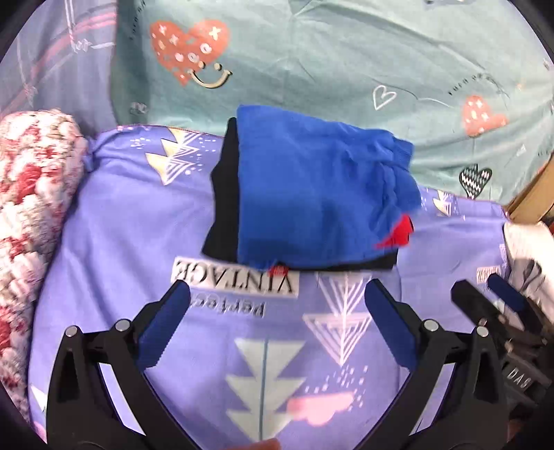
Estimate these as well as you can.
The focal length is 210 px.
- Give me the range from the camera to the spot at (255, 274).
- Roughly 291 mm from the viewpoint.
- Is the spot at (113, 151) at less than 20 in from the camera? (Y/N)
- Y
